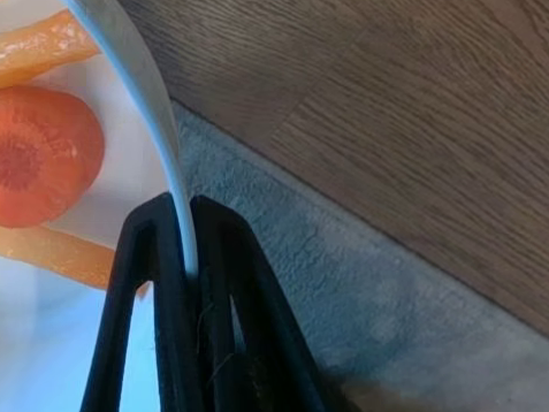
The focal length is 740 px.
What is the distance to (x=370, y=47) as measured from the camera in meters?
0.597

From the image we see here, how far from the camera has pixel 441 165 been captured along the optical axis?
0.657 m

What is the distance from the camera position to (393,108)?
62.7 centimetres

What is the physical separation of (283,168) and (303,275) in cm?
11.8

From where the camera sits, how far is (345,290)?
73.4 cm

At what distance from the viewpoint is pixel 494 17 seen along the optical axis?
585 millimetres

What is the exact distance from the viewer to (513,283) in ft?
2.397

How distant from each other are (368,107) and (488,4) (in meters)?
0.112

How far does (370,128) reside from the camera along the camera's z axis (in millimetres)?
636

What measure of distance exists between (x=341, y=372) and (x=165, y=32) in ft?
1.346

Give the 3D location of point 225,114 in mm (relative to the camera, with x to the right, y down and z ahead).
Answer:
(-44, -76, 627)

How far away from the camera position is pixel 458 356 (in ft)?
2.573

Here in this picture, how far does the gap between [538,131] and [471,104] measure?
5.9 cm

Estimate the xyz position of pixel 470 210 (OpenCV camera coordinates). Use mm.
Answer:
(163, 5, 683)

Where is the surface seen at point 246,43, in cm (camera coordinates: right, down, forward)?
(-2.4, -12.6, 59.3)

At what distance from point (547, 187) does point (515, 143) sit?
2.09 inches

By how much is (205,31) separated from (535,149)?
28.2cm

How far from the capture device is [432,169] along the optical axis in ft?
2.165
